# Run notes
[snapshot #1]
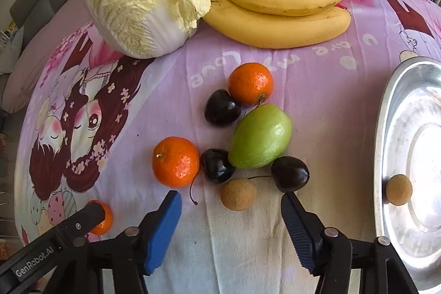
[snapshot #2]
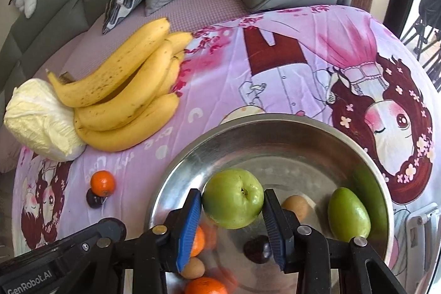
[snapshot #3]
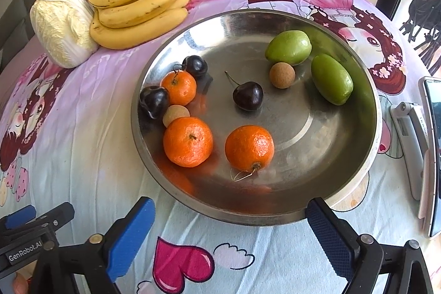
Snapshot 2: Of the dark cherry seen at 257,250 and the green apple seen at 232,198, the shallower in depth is the green apple.
